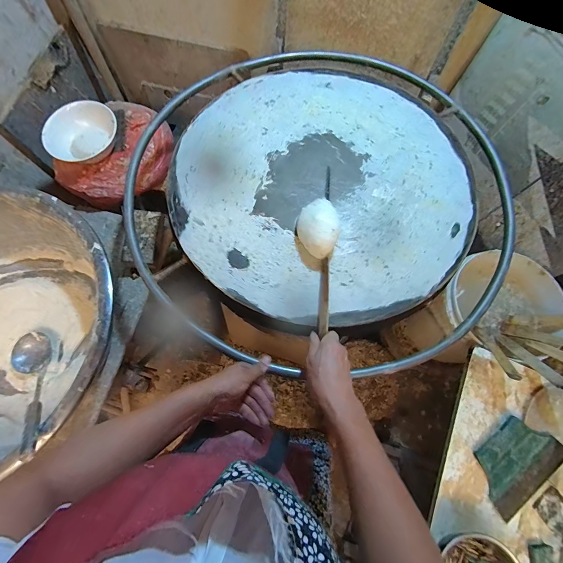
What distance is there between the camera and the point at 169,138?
84.3cm

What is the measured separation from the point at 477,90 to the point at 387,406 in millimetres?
1010

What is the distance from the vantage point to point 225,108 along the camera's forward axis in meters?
0.68

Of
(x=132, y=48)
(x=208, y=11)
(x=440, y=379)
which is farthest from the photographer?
(x=440, y=379)

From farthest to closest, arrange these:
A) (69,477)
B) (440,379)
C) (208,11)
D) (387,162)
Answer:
(440,379) > (208,11) > (387,162) > (69,477)

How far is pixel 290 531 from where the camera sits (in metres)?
0.20

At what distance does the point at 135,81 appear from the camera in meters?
1.09

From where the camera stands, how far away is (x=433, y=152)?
0.65 metres

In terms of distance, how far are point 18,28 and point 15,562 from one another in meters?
1.21

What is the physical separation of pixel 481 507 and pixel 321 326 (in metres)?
0.52

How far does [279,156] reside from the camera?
635 mm

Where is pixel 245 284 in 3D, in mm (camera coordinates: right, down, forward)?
(-66, 5, 540)

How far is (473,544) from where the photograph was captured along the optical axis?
0.56 meters

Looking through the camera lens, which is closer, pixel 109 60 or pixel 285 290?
pixel 285 290

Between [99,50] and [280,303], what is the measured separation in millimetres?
1118

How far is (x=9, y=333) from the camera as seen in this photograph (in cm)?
71.3

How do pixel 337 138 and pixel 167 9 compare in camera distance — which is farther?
pixel 167 9

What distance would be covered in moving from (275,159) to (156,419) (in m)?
0.53

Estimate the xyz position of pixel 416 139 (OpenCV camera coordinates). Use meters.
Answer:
(0.301, -0.317, 0.661)

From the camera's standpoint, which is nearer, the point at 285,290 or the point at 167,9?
the point at 285,290

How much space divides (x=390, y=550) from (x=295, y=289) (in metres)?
0.36

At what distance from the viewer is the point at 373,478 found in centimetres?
34.7

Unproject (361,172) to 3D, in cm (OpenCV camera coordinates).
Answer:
(16.9, -22.9, 62.3)
